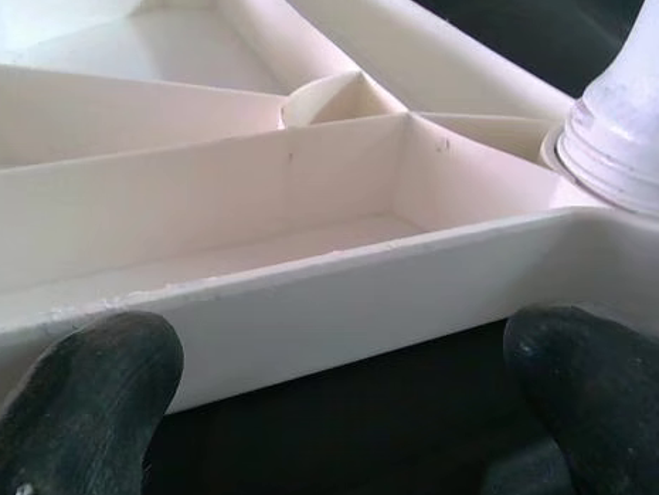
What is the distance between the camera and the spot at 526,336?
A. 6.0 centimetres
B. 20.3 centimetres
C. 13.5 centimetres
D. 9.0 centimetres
D
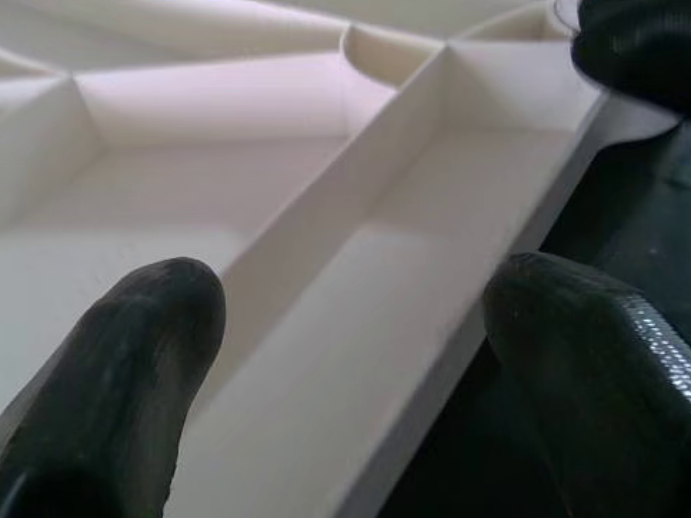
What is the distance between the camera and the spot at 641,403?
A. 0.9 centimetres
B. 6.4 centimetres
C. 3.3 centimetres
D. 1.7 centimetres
B
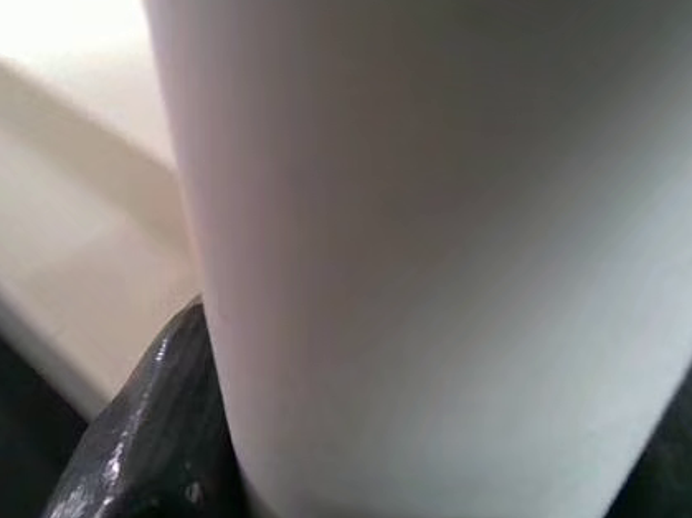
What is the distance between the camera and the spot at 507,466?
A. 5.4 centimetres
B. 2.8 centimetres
A
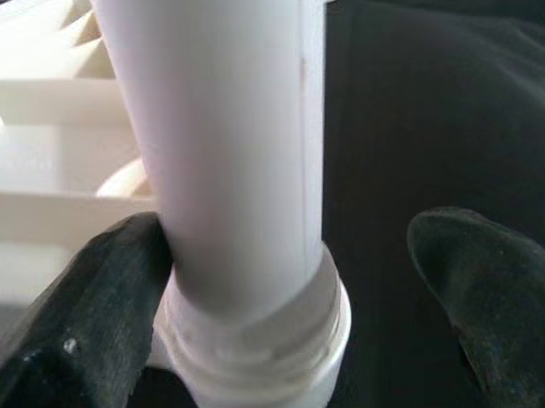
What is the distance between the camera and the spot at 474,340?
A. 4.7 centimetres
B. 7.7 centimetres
B
